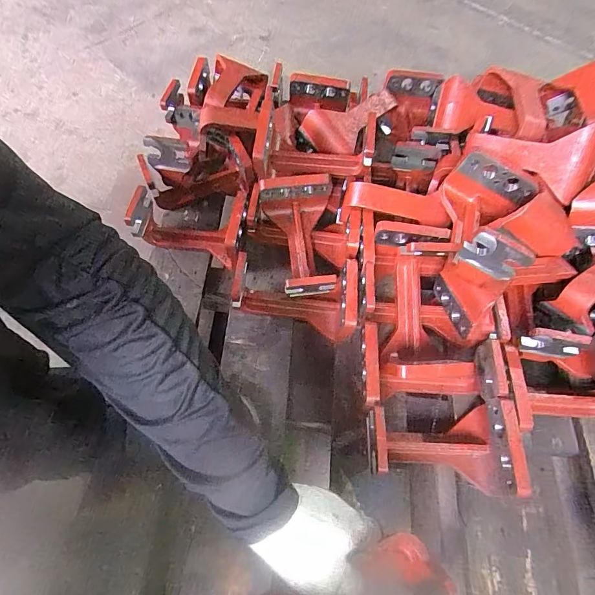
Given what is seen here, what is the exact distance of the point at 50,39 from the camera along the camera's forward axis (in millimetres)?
1129

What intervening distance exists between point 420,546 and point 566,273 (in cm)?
38.8

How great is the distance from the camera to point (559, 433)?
537mm

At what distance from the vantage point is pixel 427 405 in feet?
1.826

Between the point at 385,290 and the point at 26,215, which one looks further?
the point at 385,290

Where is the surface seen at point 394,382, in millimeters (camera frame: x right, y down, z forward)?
(132, 116, 536)

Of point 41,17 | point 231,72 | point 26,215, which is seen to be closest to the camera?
point 26,215

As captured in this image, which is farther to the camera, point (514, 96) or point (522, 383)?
point (514, 96)

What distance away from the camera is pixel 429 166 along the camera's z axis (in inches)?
24.65

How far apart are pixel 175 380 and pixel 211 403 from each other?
3.1cm

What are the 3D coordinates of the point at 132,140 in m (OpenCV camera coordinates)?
(-0.389, -0.371, 0.925)

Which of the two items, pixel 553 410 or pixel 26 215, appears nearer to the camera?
pixel 26 215

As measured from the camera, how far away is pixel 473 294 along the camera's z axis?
500mm

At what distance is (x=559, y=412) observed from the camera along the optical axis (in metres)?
0.528

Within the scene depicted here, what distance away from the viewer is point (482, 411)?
526mm

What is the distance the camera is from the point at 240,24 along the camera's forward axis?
3.962 feet

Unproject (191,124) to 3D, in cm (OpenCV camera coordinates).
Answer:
(-19.6, -32.0, 72.5)

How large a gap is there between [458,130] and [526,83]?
0.143 metres

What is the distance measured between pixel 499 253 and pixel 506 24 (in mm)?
1078

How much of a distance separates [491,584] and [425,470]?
0.507 ft

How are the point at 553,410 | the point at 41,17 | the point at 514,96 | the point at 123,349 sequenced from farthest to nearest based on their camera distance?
the point at 41,17 > the point at 514,96 > the point at 553,410 > the point at 123,349

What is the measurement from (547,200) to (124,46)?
1.223 meters

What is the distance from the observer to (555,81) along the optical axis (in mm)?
665
